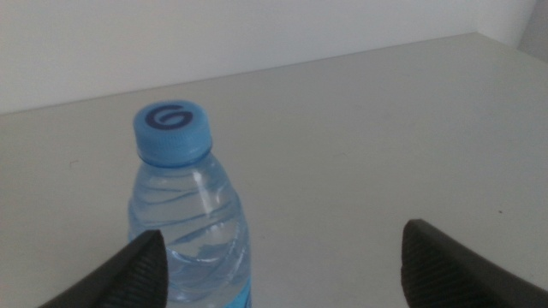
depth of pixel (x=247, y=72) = 0.562 metres.
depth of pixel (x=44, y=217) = 0.325 metres.
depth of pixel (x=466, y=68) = 0.621 metres.
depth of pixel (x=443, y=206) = 0.366 metres.
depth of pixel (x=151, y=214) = 0.186 metres.
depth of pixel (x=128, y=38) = 0.460 metres.
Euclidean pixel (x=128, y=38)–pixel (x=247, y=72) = 0.168 metres.
